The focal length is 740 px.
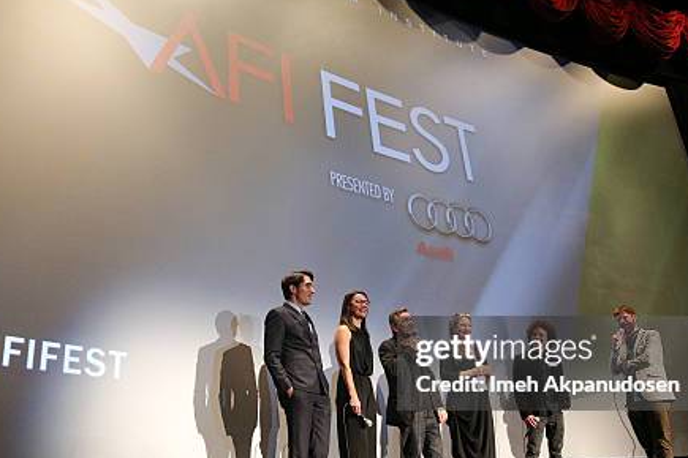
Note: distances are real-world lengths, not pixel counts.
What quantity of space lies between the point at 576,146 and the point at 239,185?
3.66 meters

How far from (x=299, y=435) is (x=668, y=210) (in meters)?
5.23

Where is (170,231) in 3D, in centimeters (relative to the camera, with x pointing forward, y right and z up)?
(403, -95, -1)

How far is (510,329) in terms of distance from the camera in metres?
5.67

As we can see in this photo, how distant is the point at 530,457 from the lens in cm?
470

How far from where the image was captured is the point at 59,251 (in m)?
3.56

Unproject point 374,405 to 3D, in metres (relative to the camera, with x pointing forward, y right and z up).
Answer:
(4.12, 0.17, -0.98)

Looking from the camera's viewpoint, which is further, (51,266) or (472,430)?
(472,430)

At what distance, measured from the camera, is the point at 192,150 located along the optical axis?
13.9 ft

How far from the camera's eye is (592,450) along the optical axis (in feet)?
19.6

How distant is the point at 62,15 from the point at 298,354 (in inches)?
85.0

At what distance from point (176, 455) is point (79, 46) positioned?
7.24 feet

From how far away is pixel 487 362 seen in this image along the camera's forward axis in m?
5.45

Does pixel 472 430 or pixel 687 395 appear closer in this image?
pixel 472 430

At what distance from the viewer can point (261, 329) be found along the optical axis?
433cm

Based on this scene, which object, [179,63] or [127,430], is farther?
[179,63]

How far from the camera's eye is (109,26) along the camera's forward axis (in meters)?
4.06

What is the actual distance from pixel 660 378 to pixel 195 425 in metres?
2.90

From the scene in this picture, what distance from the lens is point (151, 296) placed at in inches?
152

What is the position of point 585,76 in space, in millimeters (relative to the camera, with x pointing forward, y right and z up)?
(7257, 2301, 1451)

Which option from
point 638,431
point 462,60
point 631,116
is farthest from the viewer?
point 631,116

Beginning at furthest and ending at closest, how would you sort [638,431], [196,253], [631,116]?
[631,116] > [638,431] > [196,253]

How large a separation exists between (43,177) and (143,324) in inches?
35.0
